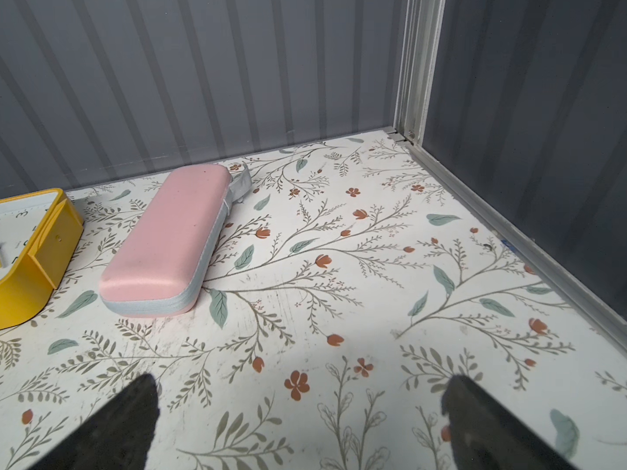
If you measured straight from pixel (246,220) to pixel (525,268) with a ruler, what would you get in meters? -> 0.275 metres
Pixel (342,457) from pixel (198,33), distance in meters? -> 0.429 metres
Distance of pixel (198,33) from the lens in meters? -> 0.355 metres
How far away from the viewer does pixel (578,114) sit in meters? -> 0.258 metres
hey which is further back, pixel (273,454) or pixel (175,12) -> Pixel (175,12)
